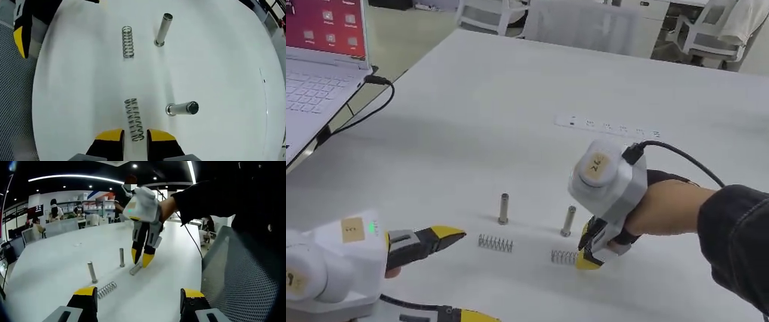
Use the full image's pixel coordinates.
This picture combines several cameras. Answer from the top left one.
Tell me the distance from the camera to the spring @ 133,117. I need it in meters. About 0.131 m.
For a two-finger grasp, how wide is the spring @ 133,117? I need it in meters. About 0.017 m.
